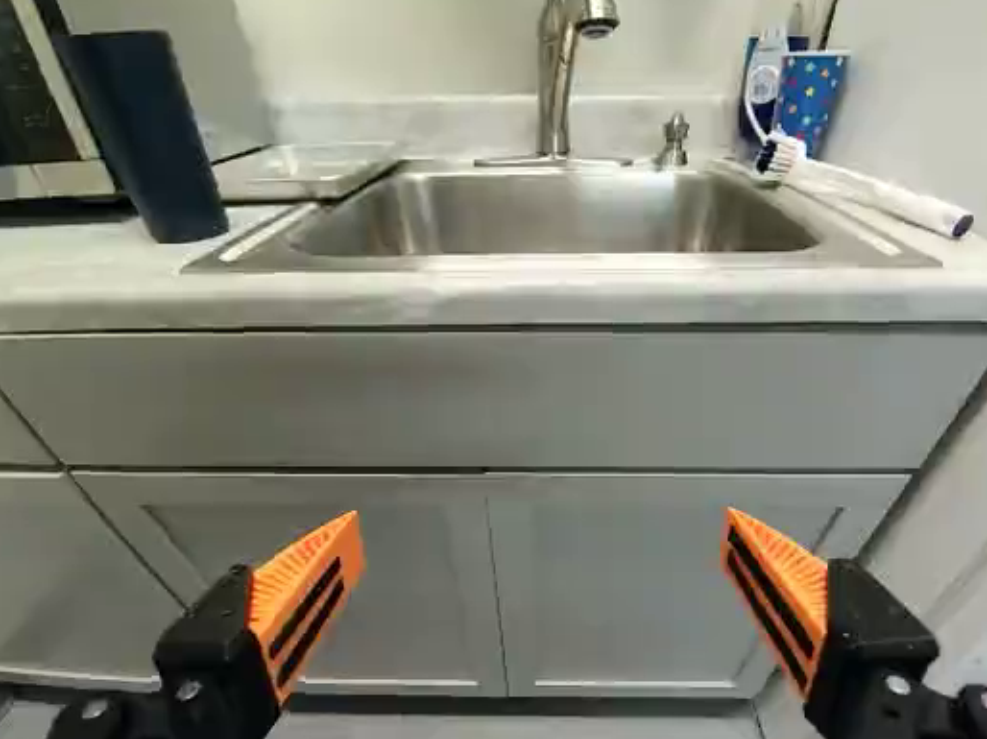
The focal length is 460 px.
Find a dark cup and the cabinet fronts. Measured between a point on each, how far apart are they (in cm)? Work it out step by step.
Dark cup: pixel (148, 133), depth ≈ 39.8 cm
Cabinet fronts: pixel (674, 392), depth ≈ 39.9 cm
Gap in the image plane ≈ 51.9 cm
Depth gap = 39.9 − 39.8 = 0.1 cm
Distance = √(gap in the image plane² + depth gap²) = √(51.9² + 0.1²) = 51.9 cm
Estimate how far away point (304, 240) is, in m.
0.484
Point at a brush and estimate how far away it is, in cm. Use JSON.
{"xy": [895, 200], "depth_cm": 47.0}
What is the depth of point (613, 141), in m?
0.805
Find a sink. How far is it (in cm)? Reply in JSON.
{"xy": [559, 223], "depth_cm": 75.9}
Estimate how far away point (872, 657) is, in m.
0.108
